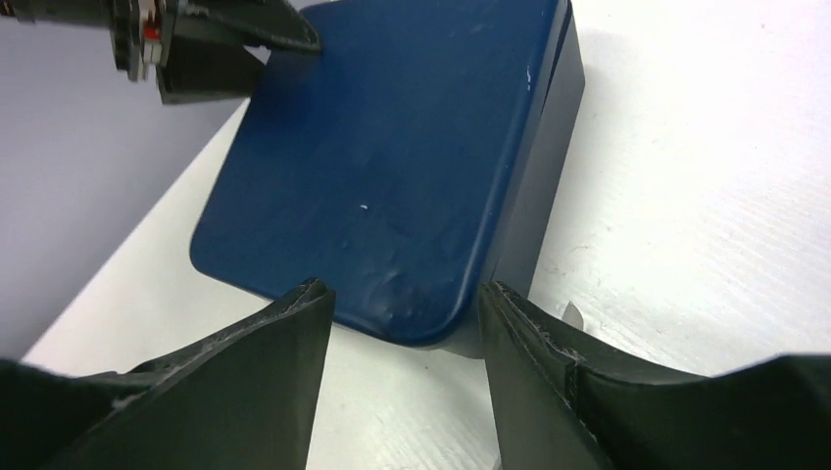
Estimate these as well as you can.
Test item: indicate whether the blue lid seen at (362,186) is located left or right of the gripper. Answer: left
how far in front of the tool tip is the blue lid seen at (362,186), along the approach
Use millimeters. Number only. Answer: 61
